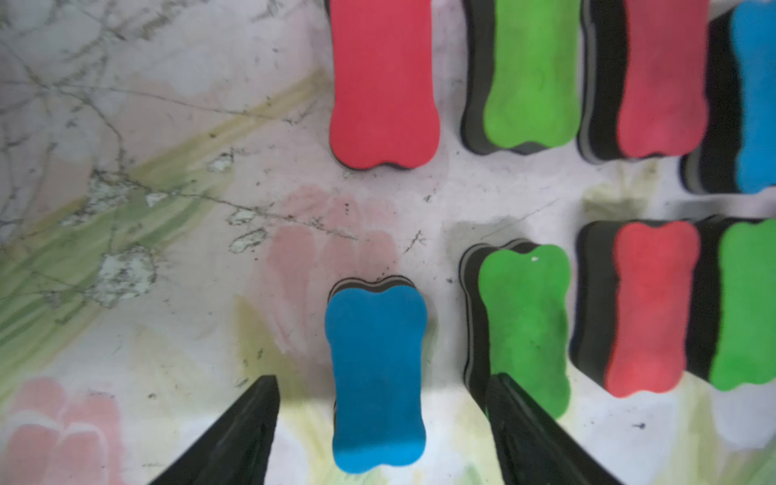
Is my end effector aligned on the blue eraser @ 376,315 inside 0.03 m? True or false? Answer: True
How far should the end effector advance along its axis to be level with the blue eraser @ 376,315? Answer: 0.015 m
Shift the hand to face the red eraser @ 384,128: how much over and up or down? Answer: Right 0.000 m; up 0.077 m
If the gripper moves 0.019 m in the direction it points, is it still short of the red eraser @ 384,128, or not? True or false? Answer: True
